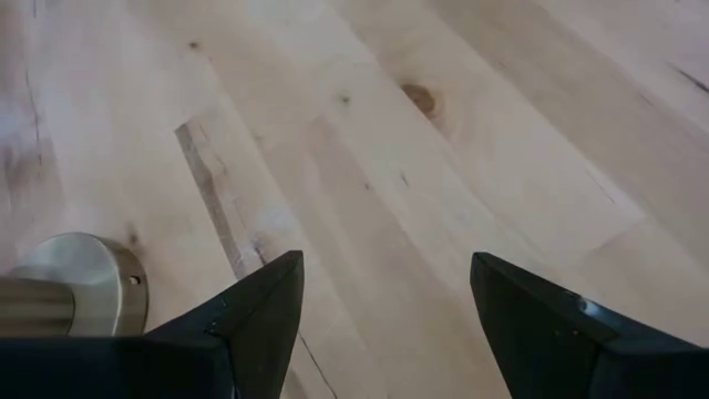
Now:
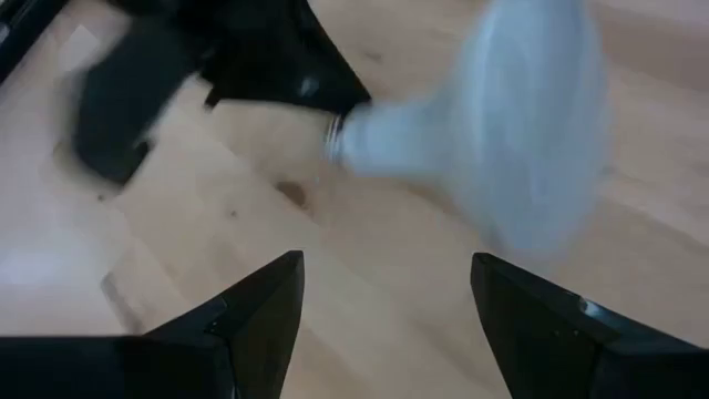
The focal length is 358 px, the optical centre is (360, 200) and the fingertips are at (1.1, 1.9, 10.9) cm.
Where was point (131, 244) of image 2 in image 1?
[216, 96]
